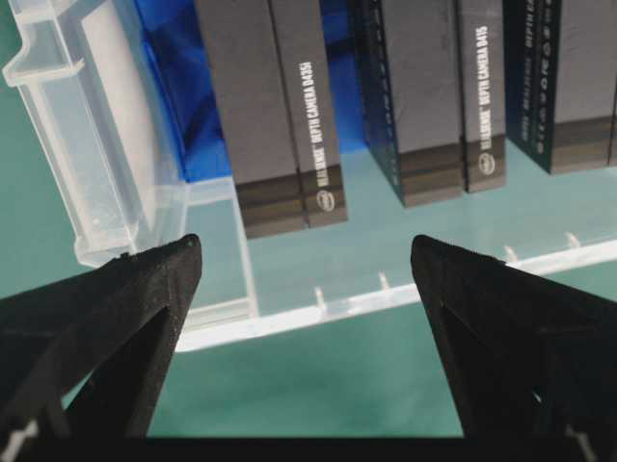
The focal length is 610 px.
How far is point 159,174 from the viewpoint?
1.025 ft

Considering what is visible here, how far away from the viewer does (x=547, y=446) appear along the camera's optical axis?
0.277 feet

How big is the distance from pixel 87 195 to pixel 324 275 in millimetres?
114

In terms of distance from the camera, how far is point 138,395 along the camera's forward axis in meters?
0.129

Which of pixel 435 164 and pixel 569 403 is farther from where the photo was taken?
pixel 435 164

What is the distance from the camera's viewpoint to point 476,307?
0.115 metres

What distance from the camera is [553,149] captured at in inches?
12.26

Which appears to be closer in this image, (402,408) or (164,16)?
(164,16)

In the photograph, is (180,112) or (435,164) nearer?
(435,164)

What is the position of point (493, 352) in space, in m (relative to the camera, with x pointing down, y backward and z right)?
(0.022, -0.108, 0.034)

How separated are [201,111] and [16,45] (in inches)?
4.32

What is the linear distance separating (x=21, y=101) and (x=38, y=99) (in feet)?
0.538

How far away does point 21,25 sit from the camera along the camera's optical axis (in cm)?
20.6

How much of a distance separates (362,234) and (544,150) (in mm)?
105

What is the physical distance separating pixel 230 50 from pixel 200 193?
5.13 inches

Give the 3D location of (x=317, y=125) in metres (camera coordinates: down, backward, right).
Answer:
(-0.047, -0.287, 0.009)

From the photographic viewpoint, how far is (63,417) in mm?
96

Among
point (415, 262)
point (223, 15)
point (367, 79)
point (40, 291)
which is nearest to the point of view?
point (40, 291)

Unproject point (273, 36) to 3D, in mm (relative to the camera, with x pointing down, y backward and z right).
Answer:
(-83, -265, -11)

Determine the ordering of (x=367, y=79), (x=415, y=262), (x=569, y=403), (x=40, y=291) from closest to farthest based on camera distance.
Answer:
1. (x=569, y=403)
2. (x=40, y=291)
3. (x=415, y=262)
4. (x=367, y=79)

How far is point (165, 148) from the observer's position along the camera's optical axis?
0.336 metres

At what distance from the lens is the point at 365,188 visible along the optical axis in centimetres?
35.4

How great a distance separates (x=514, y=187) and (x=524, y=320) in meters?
0.253
